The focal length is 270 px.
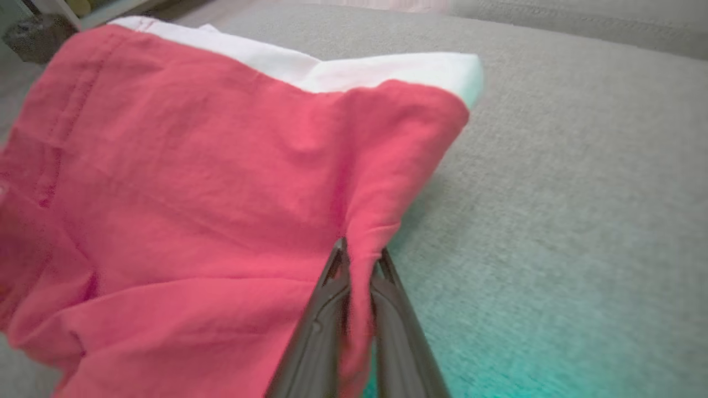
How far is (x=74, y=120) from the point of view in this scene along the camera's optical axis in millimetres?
102

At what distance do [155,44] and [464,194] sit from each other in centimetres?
14.6

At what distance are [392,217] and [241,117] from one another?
70 mm

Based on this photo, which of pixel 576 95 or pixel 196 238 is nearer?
pixel 196 238

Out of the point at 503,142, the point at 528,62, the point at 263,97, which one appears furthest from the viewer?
the point at 528,62

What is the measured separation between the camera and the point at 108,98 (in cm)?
10.3

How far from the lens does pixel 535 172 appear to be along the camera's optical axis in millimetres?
123

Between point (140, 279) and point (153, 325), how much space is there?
2.1cm

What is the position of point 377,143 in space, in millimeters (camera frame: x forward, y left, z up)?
(90, -8, 26)

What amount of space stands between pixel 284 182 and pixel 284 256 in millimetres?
27

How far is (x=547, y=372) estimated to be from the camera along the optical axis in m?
0.082

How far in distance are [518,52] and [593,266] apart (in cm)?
17.0

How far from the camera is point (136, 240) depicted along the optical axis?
0.099m

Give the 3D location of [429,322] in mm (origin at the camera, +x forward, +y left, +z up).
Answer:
(96, -26, -36)

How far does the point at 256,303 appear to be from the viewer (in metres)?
0.084

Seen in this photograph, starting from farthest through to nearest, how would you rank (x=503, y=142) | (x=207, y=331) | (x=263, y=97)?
(x=503, y=142), (x=263, y=97), (x=207, y=331)

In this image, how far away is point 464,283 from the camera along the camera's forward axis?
101 mm

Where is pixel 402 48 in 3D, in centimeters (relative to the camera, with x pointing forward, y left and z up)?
(21.8, -3.8, 14.0)

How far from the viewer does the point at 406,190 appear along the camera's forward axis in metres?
0.084

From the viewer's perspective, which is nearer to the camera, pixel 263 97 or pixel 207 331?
pixel 207 331

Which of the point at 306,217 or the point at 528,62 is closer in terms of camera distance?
the point at 306,217

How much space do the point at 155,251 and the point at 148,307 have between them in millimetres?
20

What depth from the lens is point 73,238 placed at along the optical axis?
0.344 ft
